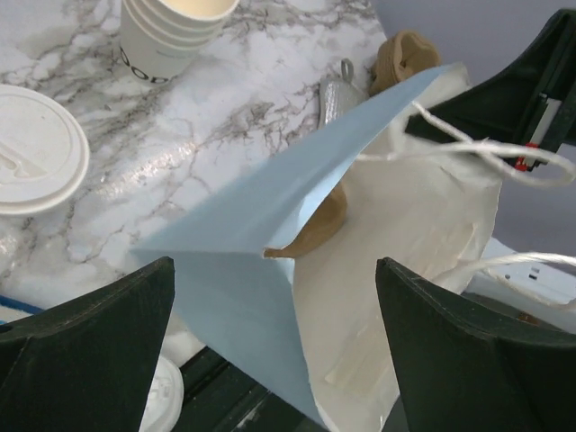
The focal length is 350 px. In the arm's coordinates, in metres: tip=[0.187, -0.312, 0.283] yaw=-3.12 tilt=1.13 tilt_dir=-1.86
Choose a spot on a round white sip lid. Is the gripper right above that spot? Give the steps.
Round white sip lid: at (45, 150)
Where the gripper would land: (146, 274)
Offset right in the image ≈ -0.093 m
Offset up in the image ≈ 0.080 m
Image right, in the arm's axes = (cos(yaw), sin(yaw)) = (cos(-3.12), sin(-3.12)) = (-1.000, -0.022)
Image up, in the arm's axes = (-sin(yaw), cos(yaw)) = (0.022, -1.000)
Move = offset right * image right + offset up * image up = -0.093 * (-1.000, -0.022) + 0.080 * (0.022, -1.000) = (0.095, -0.078) m
Goal = tip + move = (0.187, -0.312) + (0.095, -0.078) = (0.282, -0.390) m
Length of the move = sqrt(0.095^2 + (-0.078)^2) = 0.123 m
Lined up (within 0.02 m)? 0.123 >= 0.02, so no
